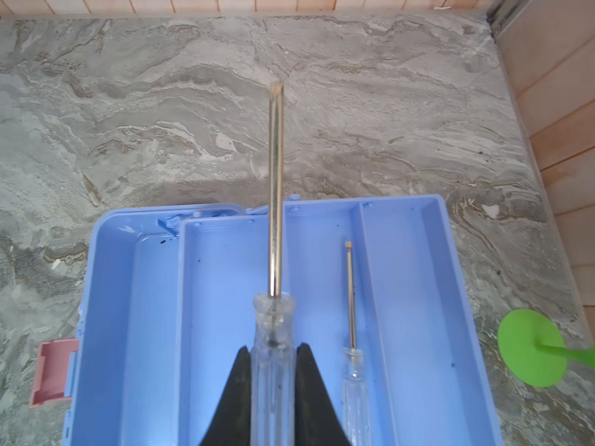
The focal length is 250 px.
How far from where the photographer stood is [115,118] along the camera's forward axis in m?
0.325

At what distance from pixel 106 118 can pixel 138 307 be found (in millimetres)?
255

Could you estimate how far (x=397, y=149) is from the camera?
0.362 meters

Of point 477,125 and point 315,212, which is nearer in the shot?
point 315,212

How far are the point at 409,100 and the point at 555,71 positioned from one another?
220mm

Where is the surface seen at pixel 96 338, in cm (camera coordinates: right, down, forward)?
(-18.6, 10.1, 21.1)

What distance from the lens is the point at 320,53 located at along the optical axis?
0.391 metres

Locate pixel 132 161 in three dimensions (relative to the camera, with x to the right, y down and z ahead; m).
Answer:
(-0.225, -0.079, 0.313)

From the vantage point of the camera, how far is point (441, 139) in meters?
0.374

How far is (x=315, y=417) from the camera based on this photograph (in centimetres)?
5.9

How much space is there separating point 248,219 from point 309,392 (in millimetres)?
163

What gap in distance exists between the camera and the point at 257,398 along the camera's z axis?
68 mm

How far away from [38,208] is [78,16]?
31.7 cm

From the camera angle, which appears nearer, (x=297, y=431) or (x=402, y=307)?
(x=297, y=431)

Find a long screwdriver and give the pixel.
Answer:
[275,193]

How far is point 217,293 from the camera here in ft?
0.703

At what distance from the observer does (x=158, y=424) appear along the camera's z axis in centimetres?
24.4

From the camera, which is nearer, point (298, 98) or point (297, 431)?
point (297, 431)

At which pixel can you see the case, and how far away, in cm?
(405, 270), 20.7 cm
